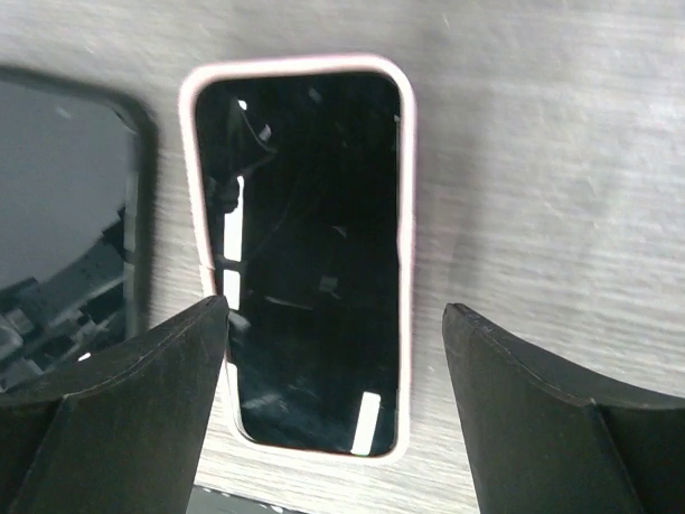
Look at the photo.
Report the depth value at the surface at <237, 461>. Round it.
Answer:
roughly 21 centimetres
Which is nearer in depth, the surface at <48, 233> or the surface at <656, 31>?
Answer:
the surface at <656, 31>
Depth to the surface at <638, 212>, please. Round it.
Answer:
roughly 14 centimetres
